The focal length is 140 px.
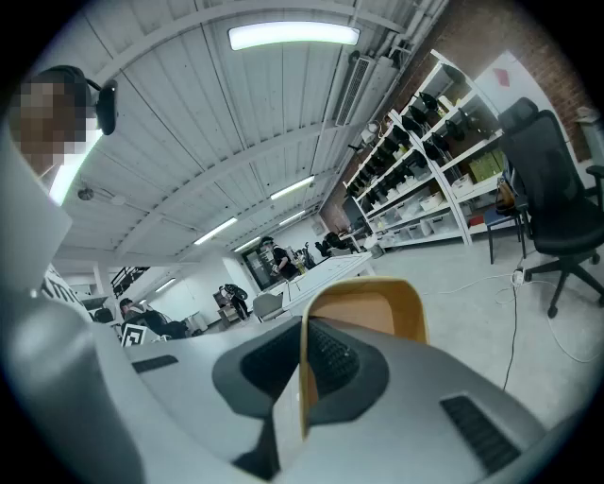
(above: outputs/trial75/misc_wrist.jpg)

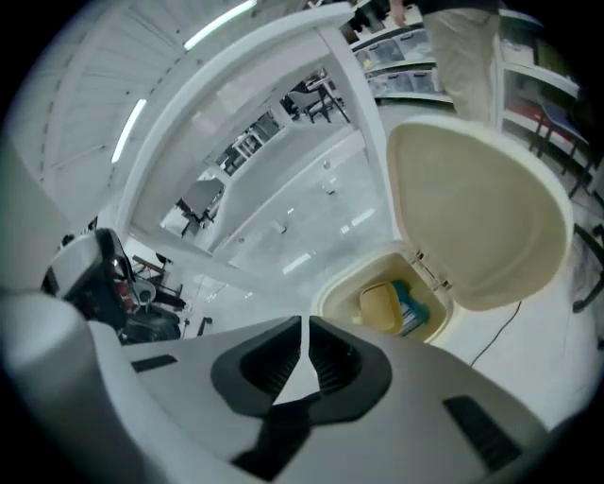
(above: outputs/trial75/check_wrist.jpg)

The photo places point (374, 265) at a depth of 0.29 meters.
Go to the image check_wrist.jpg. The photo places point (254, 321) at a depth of 0.92 meters.
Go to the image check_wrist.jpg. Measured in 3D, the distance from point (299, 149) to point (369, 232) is 0.62 meters.
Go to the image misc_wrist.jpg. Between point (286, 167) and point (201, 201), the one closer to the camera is point (201, 201).
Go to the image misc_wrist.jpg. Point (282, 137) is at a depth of 2.13 meters.
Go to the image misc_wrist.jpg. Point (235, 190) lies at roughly 2.94 meters from the camera.
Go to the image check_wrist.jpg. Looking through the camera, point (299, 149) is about 0.31 meters away.
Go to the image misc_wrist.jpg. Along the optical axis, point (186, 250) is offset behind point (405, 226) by 1.47 meters.
